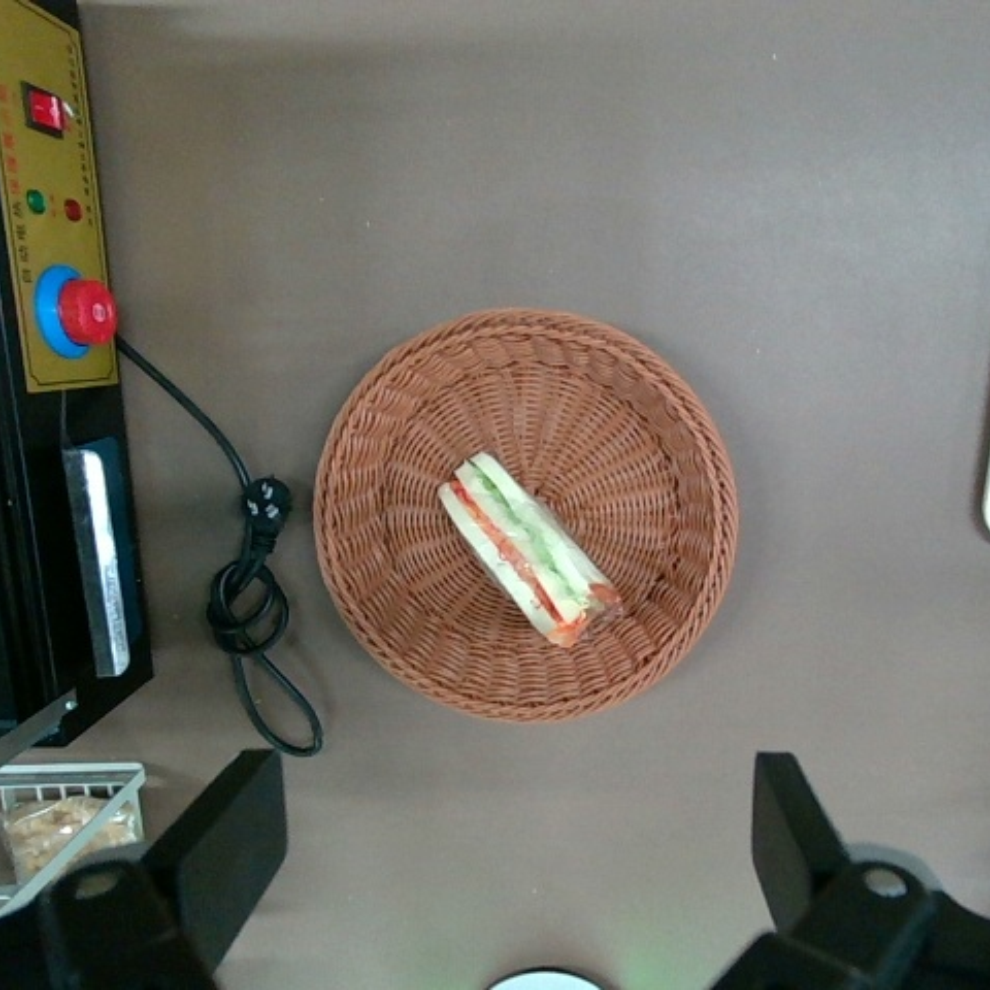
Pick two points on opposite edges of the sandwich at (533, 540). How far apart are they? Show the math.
Actual size ≈ 5.4 cm
Edge pixels: (493, 575), (555, 521)
Size in pixels = √((555 − 493)² + (575 − 521)²) = 82 px
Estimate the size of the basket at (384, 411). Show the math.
Actual size ≈ 29.1 cm
Edge pixels: (314, 515), (737, 515)
Size in pixels = 737 − 314 = 423 px
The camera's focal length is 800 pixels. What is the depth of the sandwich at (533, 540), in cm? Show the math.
Distance from the camera = focal length × actual size / size in pixels = 800 × 5.4 / 82 = 52.7 cm
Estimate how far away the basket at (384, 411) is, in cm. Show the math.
Distance from the camera = focal length × actual size / size in pixels = 800 × 29.1 / 423 = 55.0 cm
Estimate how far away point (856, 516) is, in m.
0.607
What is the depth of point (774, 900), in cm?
13.0
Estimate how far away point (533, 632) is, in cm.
61.6
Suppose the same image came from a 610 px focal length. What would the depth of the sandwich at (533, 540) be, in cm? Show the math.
Distance from the camera = focal length × actual size / size in pixels = 610 × 5.4 / 82 = 40.2 cm
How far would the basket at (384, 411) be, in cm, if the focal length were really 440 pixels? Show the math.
Distance from the camera = focal length × actual size / size in pixels = 440 × 29.1 / 423 = 30.3 cm
